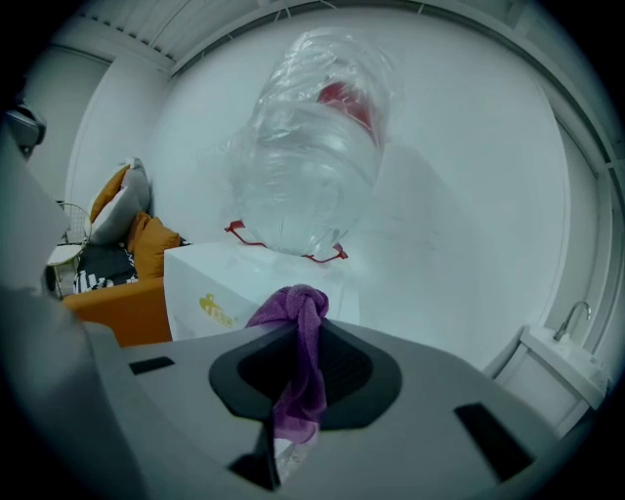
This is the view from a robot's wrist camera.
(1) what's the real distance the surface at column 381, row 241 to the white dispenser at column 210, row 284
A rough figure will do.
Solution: About 444 millimetres.
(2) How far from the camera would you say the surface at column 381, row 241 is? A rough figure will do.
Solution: About 441 millimetres.
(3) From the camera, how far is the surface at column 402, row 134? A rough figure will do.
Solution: About 390 millimetres.
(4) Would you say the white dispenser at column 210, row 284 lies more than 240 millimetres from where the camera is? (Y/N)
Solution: N.
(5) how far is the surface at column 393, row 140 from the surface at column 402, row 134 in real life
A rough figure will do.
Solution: About 46 millimetres.
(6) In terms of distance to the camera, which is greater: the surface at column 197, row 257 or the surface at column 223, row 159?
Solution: The surface at column 223, row 159.
